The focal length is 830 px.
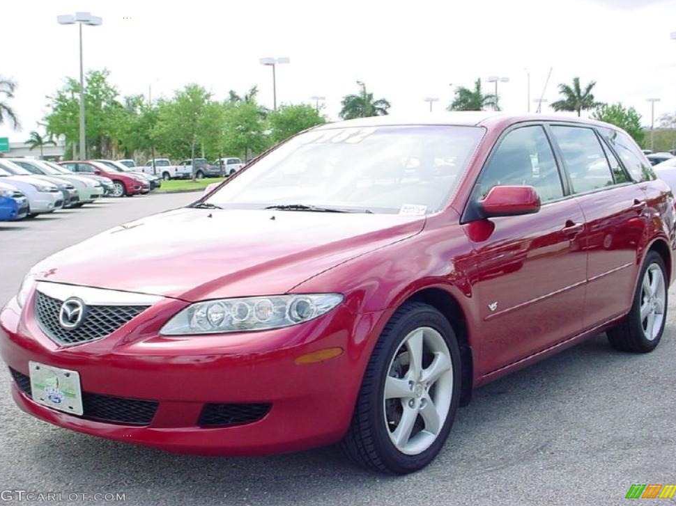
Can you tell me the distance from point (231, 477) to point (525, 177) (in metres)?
2.23

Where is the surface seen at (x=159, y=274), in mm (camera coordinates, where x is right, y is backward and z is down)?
(-695, -3243, 84)

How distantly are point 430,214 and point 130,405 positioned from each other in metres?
1.59

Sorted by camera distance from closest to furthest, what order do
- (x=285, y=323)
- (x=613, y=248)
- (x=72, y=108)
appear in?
(x=285, y=323) < (x=613, y=248) < (x=72, y=108)

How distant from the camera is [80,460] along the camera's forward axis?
11.7 ft

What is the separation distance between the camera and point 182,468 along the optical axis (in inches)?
138

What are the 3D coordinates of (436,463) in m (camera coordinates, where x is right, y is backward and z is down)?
(0.42, -3.56, 0.90)

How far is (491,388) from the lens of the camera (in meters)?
4.73

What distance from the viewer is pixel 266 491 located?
3251 mm

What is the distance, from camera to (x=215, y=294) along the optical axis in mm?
3059

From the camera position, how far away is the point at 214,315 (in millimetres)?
3020

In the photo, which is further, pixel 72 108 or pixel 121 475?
pixel 72 108

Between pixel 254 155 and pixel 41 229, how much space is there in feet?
148

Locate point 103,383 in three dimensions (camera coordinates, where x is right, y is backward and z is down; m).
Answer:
(-0.86, -3.05, 0.48)

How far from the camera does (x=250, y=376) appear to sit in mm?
2928

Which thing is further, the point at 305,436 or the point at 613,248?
the point at 613,248

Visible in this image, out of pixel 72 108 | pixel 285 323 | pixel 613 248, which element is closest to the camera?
pixel 285 323

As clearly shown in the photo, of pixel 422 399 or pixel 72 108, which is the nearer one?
pixel 422 399

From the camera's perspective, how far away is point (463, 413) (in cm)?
424

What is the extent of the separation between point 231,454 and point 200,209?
5.92 ft

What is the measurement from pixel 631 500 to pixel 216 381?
1635 mm

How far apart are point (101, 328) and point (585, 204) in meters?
2.91

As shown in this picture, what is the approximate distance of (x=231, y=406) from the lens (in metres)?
3.05
